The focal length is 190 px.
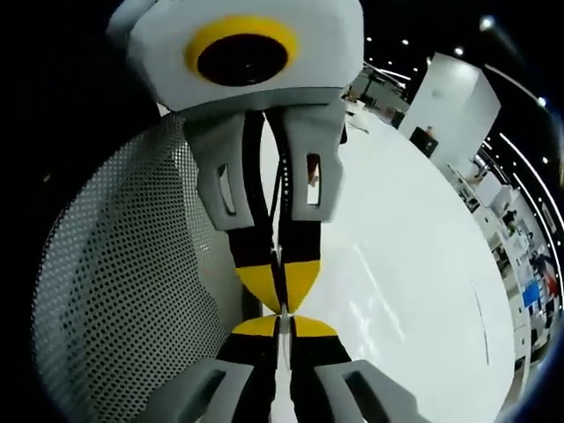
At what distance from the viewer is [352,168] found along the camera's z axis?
1.436ft

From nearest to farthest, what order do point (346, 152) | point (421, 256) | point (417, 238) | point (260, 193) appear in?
point (260, 193) → point (421, 256) → point (417, 238) → point (346, 152)

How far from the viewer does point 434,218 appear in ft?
1.396

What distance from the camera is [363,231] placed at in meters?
0.301

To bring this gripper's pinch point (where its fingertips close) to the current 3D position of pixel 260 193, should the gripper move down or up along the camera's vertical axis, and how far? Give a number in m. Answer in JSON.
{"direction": "up", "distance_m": 0.072}

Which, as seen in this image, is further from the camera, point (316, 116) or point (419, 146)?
point (419, 146)

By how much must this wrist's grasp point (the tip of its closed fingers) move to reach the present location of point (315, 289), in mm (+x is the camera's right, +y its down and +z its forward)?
(28, 22, 86)

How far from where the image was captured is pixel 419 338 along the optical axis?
0.621ft

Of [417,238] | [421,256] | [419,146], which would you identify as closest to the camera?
[421,256]

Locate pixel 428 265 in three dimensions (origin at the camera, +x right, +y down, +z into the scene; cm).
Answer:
(30.4, 8.3, 29.3)

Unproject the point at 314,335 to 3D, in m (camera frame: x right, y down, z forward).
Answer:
(0.016, 0.056, 0.083)

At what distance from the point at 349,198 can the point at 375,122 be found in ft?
3.749

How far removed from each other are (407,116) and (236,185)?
3.311 metres

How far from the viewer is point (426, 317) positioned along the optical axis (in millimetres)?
216

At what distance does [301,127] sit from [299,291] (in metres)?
0.093

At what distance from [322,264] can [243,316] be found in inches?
4.72

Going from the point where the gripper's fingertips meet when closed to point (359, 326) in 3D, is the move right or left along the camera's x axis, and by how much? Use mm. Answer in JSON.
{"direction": "right", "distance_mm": 85}

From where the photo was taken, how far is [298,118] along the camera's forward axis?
6.9cm

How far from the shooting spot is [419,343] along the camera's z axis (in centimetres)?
18.5

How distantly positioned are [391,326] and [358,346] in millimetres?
66

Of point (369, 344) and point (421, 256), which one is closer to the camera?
point (369, 344)

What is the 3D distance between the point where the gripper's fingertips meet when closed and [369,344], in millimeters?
144

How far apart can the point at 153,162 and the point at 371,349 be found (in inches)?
11.99

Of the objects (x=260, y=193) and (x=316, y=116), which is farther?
(x=260, y=193)

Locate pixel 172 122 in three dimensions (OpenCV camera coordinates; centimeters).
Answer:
(-10.4, -9.8, 13.3)

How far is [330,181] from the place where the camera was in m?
0.084

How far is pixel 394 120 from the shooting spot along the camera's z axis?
250.1 cm
